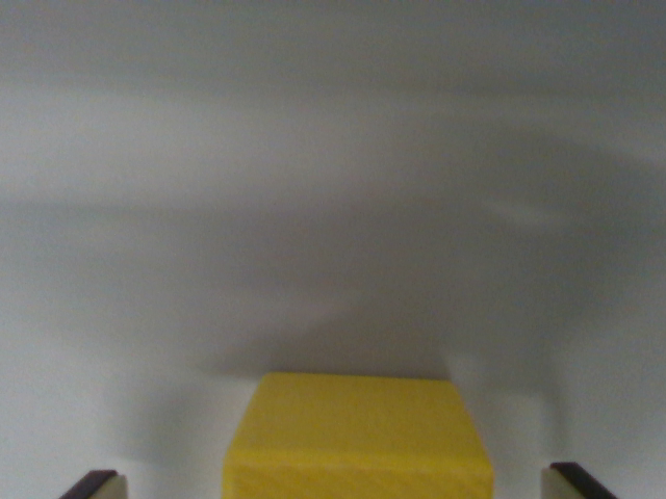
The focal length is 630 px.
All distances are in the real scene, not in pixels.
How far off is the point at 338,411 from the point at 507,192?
0.056 m

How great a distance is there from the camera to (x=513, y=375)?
0.138m

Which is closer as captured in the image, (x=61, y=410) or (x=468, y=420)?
(x=468, y=420)

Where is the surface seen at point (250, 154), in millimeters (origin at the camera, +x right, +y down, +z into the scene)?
(-18, -21, 131)

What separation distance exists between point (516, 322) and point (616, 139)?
0.139 ft

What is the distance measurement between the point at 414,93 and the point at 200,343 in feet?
0.229

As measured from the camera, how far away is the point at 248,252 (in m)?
0.135

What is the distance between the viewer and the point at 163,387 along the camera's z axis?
140mm

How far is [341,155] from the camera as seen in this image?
13.1 cm

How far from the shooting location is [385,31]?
4.99 inches

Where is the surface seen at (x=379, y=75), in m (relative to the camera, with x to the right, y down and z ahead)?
(0.008, -0.036, 0.128)

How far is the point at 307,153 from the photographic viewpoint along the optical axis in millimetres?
131

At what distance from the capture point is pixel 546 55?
5.00 inches

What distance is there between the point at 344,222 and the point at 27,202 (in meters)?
0.067

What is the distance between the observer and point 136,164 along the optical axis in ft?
0.434

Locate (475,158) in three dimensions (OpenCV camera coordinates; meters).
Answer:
(0.028, -0.020, 0.131)

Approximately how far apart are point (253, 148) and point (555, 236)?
0.065 meters

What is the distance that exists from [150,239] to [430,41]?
7.1 cm

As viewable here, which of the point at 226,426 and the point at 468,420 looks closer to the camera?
the point at 468,420

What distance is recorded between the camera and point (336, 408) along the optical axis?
0.389ft
